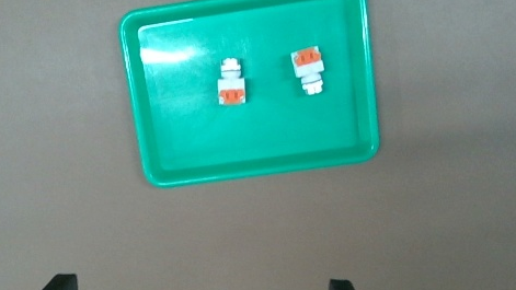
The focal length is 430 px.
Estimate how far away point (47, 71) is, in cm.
61.5
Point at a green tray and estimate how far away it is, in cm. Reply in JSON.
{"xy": [196, 139], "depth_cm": 62.4}
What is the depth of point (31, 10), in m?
0.601
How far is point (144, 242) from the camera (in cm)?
65.3
